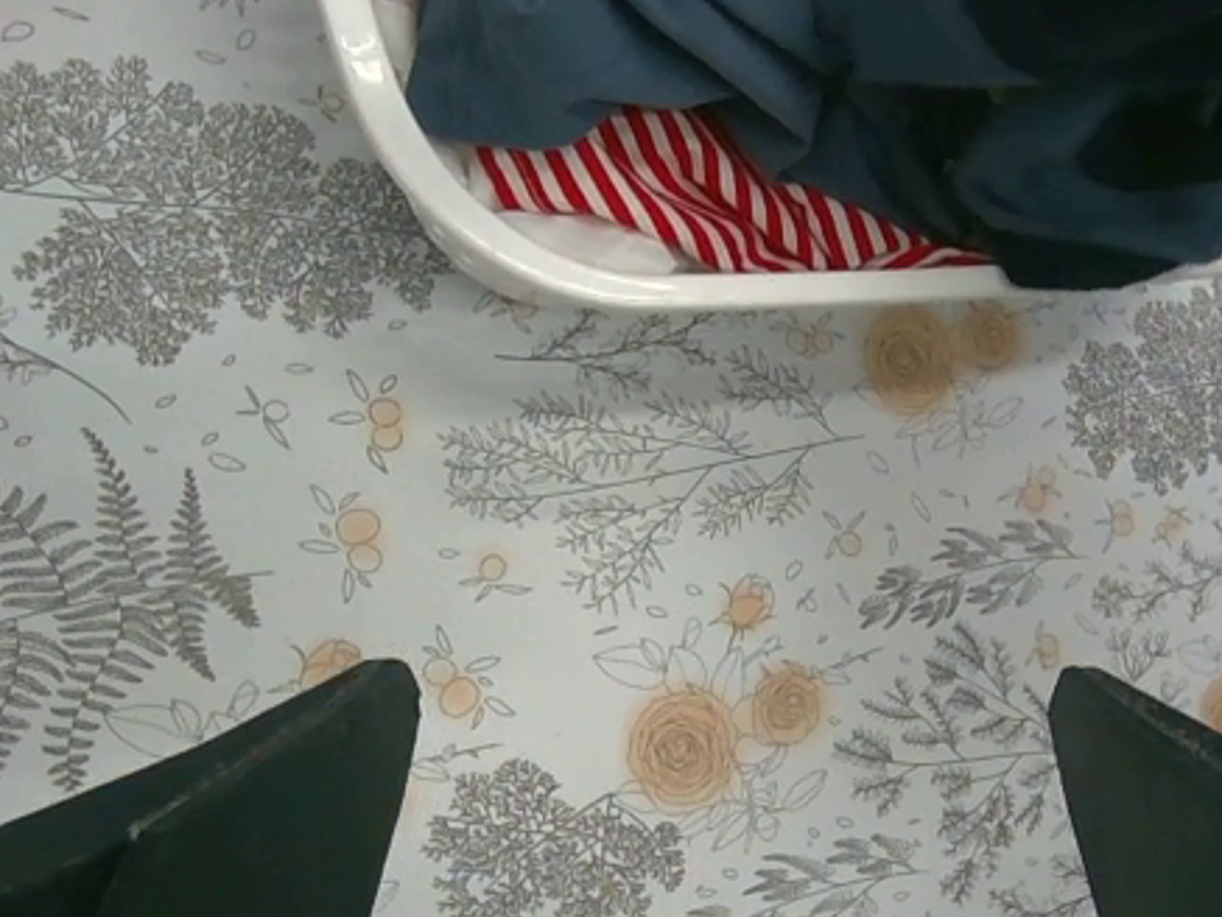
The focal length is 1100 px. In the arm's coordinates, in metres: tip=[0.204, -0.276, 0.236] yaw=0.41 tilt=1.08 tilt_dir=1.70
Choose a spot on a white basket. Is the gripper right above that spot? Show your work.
White basket: at (473, 236)
Going straight down, the gripper lands at: (416, 701)
Offset right in the picture: about -0.010 m, after correcting for the viewing angle (in raw pixels, the point is right of the landing spot)
Offset up in the picture: about 0.112 m
Picture right, in the arm's axes = (cos(yaw), sin(yaw)) = (cos(0.41), sin(0.41)) = (0.917, 0.399)
Picture up, in the arm's axes = (-sin(yaw), cos(yaw)) = (-0.399, 0.917)
Move = offset right * picture right + offset up * picture up = -0.010 * (0.917, 0.399) + 0.112 * (-0.399, 0.917) = (-0.054, 0.099) m
Goal = tip + move = (0.204, -0.276) + (-0.054, 0.099) = (0.150, -0.177) m
Length of the move = sqrt((-0.054)^2 + 0.099^2) = 0.113 m
Lined up (within 0.02 m)? 0.113 >= 0.02, so no
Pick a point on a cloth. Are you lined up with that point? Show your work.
Cloth: at (1064, 76)
Going straight down, the gripper lands at: (416, 701)
Offset right in the picture: about 0.117 m
Offset up in the picture: about 0.153 m
Picture right, in the arm's axes = (cos(yaw), sin(yaw)) = (cos(0.41), sin(0.41)) = (0.917, 0.399)
Picture up, in the arm's axes = (-sin(yaw), cos(yaw)) = (-0.399, 0.917)
Move = offset right * picture right + offset up * picture up = 0.117 * (0.917, 0.399) + 0.153 * (-0.399, 0.917) = (0.046, 0.187) m
Goal = tip + move = (0.204, -0.276) + (0.046, 0.187) = (0.250, -0.089) m
Length of the move = sqrt(0.046^2 + 0.187^2) = 0.193 m
Lined up (within 0.02 m)? 0.193 >= 0.02, so no
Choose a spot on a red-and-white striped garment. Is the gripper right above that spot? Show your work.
Red-and-white striped garment: at (666, 174)
Going straight down, the gripper lands at: (416, 701)
Offset right in the picture: about 0.059 m
Offset up in the picture: about 0.164 m
Picture right, in the arm's axes = (cos(yaw), sin(yaw)) = (cos(0.41), sin(0.41)) = (0.917, 0.399)
Picture up, in the arm's axes = (-sin(yaw), cos(yaw)) = (-0.399, 0.917)
Move = offset right * picture right + offset up * picture up = 0.059 * (0.917, 0.399) + 0.164 * (-0.399, 0.917) = (-0.011, 0.174) m
Goal = tip + move = (0.204, -0.276) + (-0.011, 0.174) = (0.193, -0.102) m
Length of the move = sqrt((-0.011)^2 + 0.174^2) = 0.174 m
Lined up (within 0.02 m)? 0.174 >= 0.02, so no
